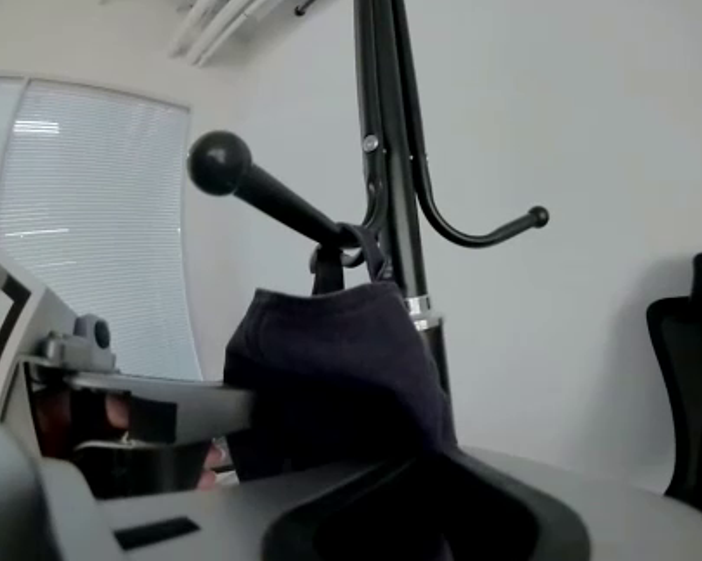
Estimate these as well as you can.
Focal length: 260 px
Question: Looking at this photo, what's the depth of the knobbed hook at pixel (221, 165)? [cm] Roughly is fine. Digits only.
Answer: 8

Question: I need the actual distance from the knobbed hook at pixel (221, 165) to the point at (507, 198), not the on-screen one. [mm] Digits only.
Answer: 801

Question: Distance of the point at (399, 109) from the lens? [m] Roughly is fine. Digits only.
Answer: 0.18

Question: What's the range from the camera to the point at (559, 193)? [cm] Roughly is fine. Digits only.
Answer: 58

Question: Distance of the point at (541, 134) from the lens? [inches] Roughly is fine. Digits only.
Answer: 24

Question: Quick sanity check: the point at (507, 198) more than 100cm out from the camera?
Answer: no

